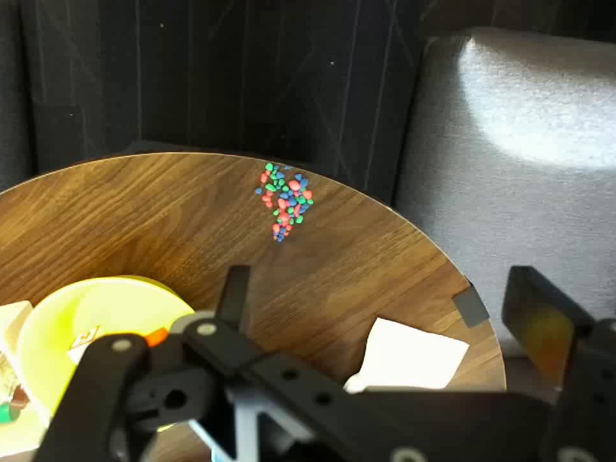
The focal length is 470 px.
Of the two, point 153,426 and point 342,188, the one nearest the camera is point 153,426.
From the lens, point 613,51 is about 44.5 inches away.
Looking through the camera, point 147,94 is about 54.2 inches away.
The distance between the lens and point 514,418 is 3.5 inches.
